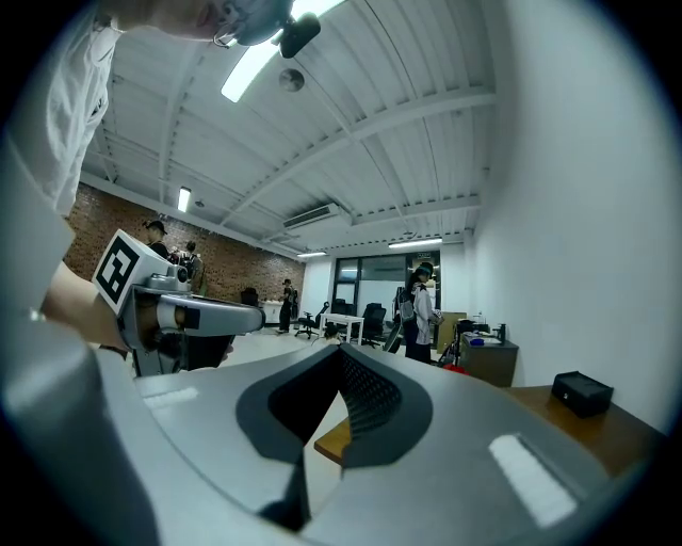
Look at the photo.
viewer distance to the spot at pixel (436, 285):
3.91 meters
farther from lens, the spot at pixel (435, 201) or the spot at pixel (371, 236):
the spot at pixel (371, 236)
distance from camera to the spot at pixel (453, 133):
1.28 meters
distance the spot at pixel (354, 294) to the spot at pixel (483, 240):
3.62 meters
